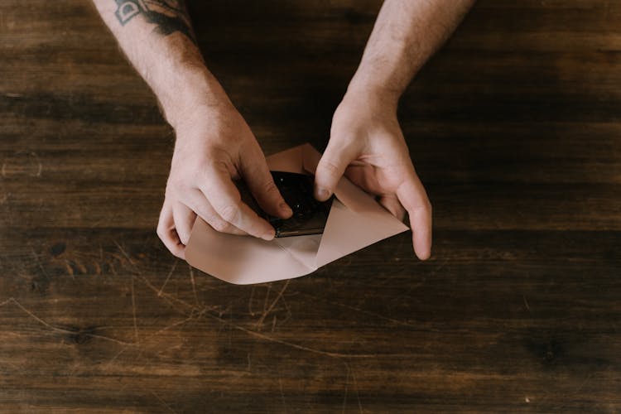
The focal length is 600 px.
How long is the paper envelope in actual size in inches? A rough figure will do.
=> 8
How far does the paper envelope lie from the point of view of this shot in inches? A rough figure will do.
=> 26
